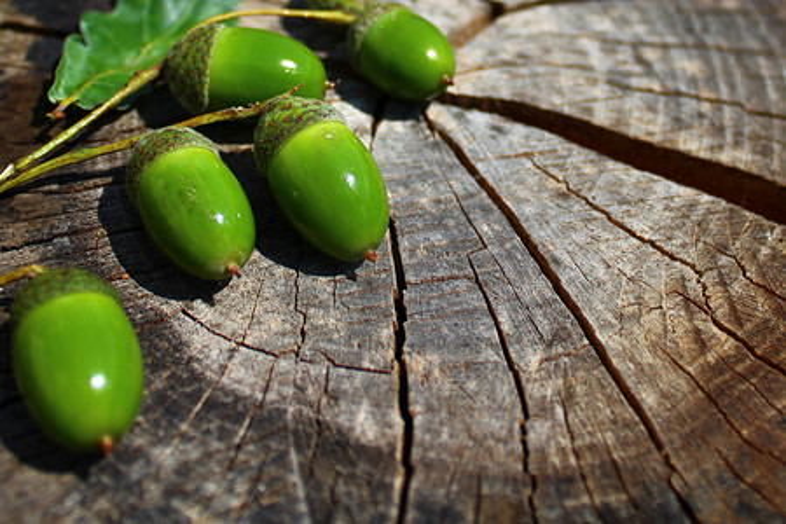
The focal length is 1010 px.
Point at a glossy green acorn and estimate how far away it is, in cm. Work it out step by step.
Pixel: (75, 358)
Opposite edges: (53, 271), (98, 449)
Size in the image = √((98 - 53)² + (449 - 271)²) = 184 px
Physical size ≈ 2.7 cm
Distance = focal length · physical size / size in the image = 1010 · 2.7 / 184 = 14.8 cm
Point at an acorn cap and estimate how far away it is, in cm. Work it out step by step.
Pixel: (56, 290)
Opposite edges: (11, 306), (102, 278)
Size in the image = √((102 - 11)² + (306 - 278)²) = 95 px
Physical size ≈ 1.5 cm
Distance = focal length · physical size / size in the image = 1010 · 1.5 / 95 = 15.9 cm
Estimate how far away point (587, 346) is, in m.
0.17
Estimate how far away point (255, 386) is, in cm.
16.2
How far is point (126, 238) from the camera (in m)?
0.18
